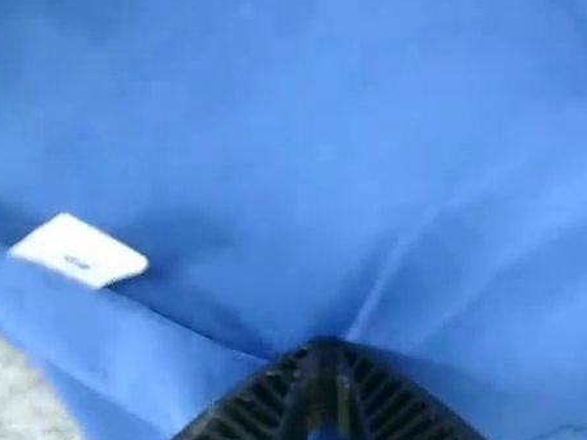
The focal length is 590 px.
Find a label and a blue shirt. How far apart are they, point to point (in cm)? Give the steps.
Label: at (77, 251), depth ≈ 12.7 cm
Blue shirt: at (483, 143), depth ≈ 11.6 cm
Gap across the image ≈ 8.7 cm
Depth gap = 12.7 − 11.6 = 1.1 cm
Straight-line distance = √(gap across the image² + depth gap²) = √(8.7² + 1.1²) = 8.8 cm
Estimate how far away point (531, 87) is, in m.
0.11
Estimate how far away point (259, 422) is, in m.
0.10
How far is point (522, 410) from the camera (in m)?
0.14
